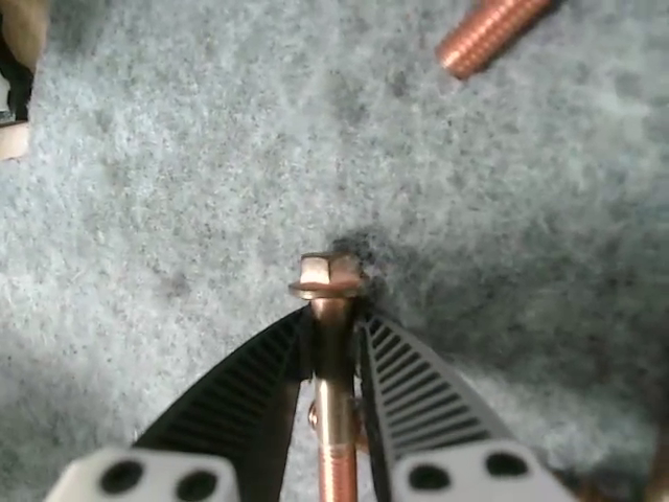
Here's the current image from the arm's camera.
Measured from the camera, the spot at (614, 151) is 83 millimeters away.
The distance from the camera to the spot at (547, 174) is 89 millimeters.
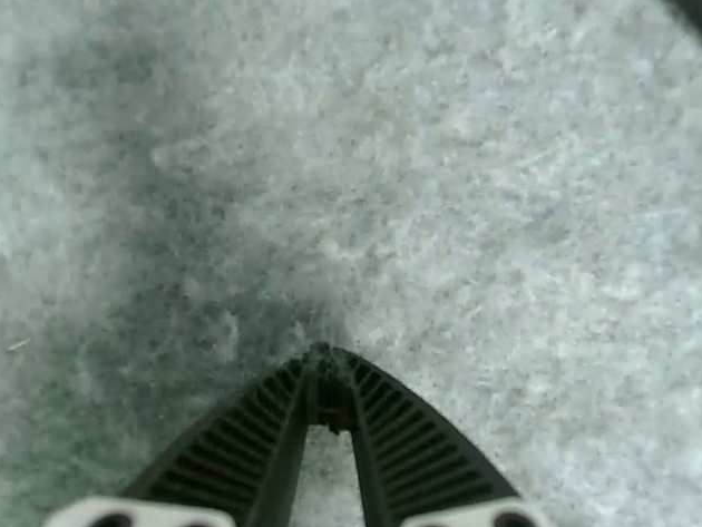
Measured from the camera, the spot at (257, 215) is 139 millimeters away.
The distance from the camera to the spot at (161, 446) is 132 millimeters.
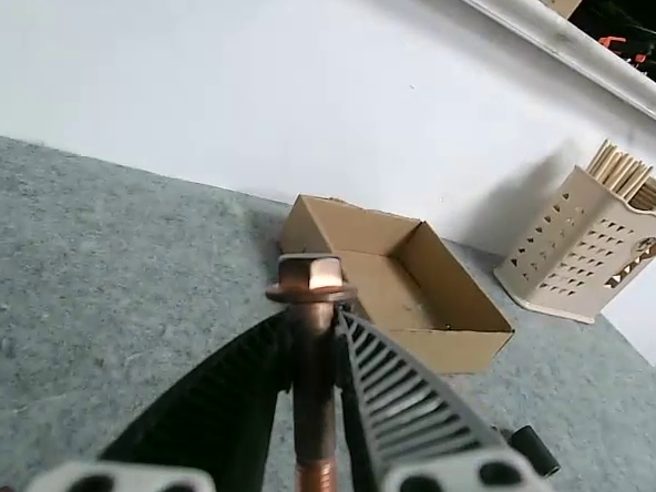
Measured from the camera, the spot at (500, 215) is 624 millimeters away.
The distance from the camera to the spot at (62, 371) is 257 millimeters.
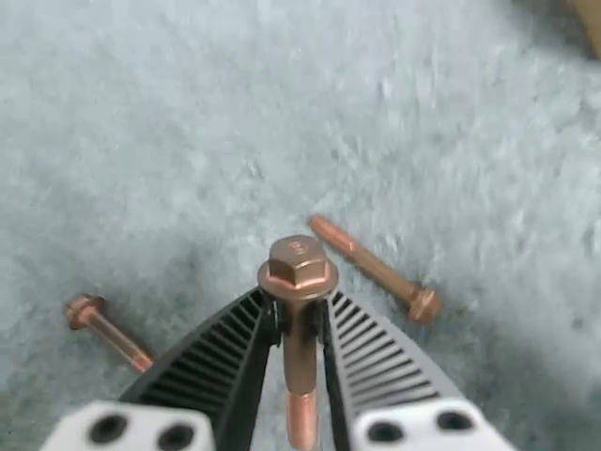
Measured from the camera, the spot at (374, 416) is 72 millimeters away.
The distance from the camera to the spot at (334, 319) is 100 millimeters.
